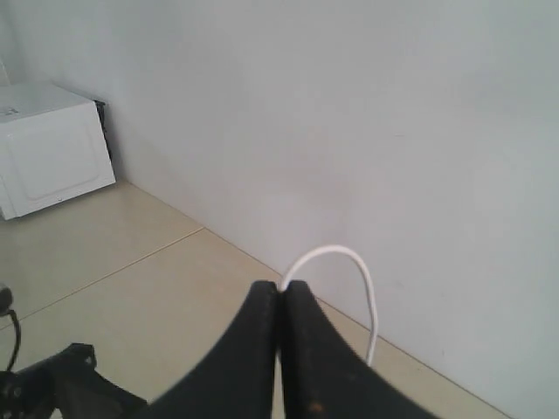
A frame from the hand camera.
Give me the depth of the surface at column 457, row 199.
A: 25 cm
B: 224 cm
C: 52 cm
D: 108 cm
C
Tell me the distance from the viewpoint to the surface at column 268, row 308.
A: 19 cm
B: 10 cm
B
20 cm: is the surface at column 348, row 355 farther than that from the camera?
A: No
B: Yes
A
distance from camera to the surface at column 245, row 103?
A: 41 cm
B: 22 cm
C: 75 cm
C
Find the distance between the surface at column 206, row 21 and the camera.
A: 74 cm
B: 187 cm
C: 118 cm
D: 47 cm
A
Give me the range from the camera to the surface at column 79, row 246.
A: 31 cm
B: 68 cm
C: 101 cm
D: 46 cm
C
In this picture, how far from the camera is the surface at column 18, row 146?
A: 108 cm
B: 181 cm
A
